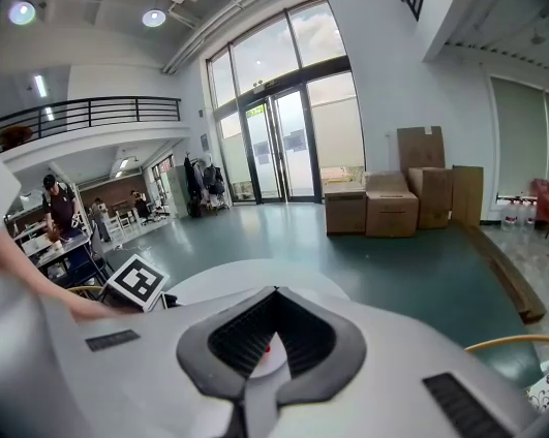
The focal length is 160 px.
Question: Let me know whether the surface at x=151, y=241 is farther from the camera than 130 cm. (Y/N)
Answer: Y

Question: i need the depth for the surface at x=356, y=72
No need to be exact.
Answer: 162 cm

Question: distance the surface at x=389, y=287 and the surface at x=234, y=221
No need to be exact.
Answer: 259 cm

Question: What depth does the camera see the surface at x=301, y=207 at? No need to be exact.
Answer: 298 cm

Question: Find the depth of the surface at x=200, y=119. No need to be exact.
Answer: 336 cm

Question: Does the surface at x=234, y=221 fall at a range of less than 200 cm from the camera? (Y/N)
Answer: N

